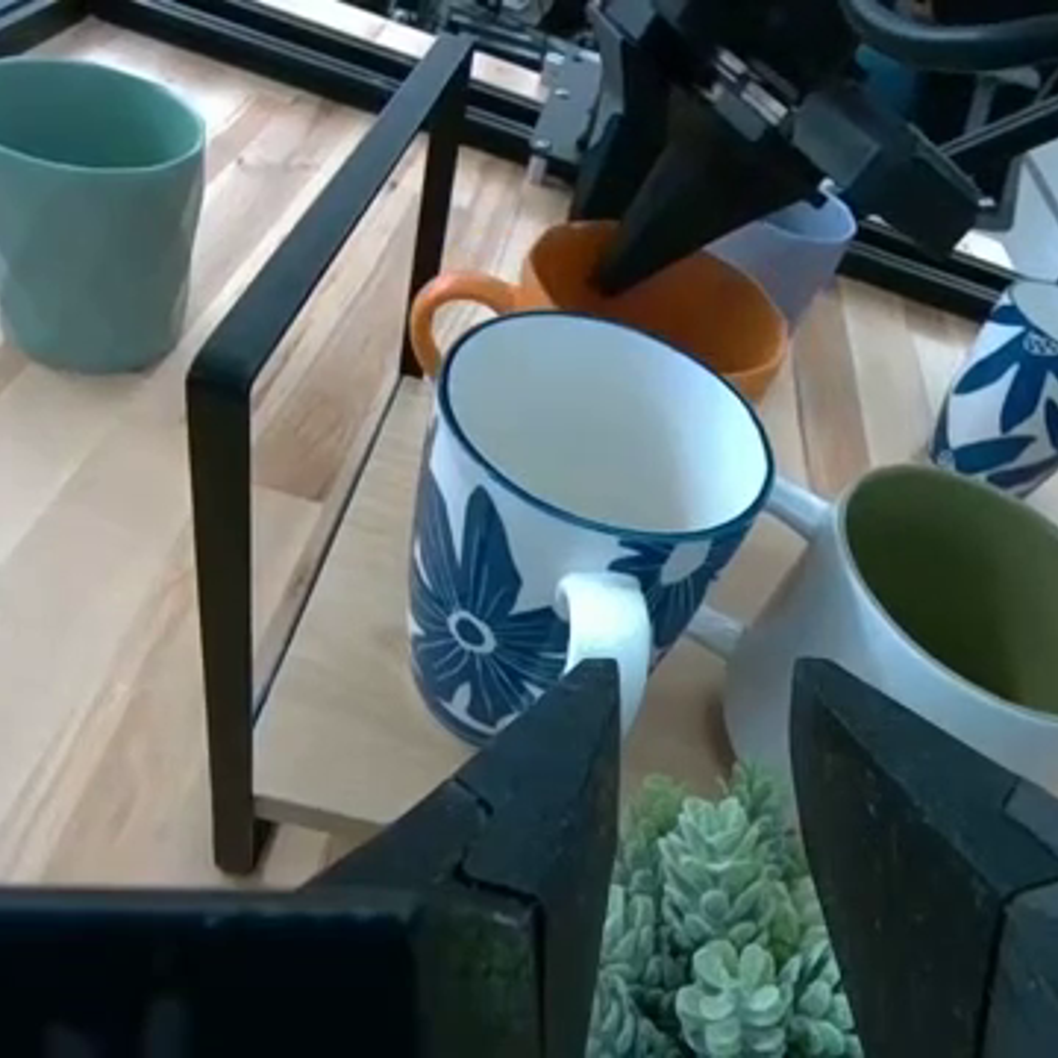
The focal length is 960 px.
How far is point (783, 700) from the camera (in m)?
0.28
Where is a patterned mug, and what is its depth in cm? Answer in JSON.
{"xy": [1056, 357], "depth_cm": 47.8}
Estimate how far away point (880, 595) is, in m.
0.32
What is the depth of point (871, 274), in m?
0.72
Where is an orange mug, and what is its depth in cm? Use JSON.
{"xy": [697, 304], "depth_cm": 34.3}
